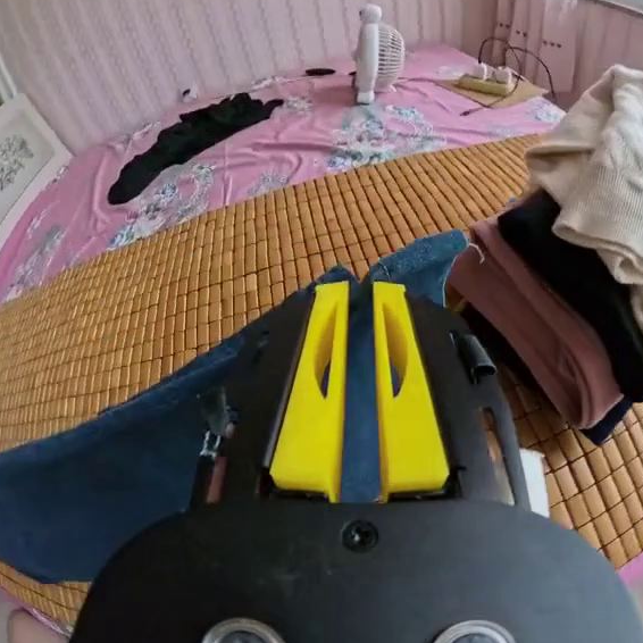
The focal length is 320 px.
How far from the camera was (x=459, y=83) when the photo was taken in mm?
773

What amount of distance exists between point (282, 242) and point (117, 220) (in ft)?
1.85

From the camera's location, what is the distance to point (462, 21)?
980mm

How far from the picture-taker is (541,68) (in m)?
0.90

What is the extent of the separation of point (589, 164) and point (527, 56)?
148.5 centimetres

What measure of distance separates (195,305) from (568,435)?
572 millimetres

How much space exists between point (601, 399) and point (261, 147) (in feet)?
2.92

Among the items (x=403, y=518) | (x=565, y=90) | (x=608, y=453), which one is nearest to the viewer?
(x=403, y=518)

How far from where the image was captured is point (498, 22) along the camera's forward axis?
0.93 m

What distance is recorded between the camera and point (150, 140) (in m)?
1.07

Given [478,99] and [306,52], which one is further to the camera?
[306,52]

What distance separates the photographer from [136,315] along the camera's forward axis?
554 mm

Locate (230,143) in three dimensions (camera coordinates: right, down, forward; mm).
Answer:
(-287, -517, 842)

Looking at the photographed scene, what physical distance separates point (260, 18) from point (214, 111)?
60.5 centimetres

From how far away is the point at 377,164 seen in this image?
61.9 cm

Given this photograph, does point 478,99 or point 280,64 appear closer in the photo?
point 478,99

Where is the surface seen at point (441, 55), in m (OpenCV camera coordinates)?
(0.478, -1.118, 0.979)

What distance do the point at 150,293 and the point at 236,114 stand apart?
0.71 m

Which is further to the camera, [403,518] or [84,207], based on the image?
[84,207]

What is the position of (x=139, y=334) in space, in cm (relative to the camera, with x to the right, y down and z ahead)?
(-32.6, 2.9, 52.7)

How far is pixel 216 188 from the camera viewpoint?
71.9cm

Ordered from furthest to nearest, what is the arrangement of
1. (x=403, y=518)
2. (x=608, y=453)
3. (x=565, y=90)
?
(x=565, y=90) > (x=608, y=453) > (x=403, y=518)

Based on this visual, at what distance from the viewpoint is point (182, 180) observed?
79.4cm
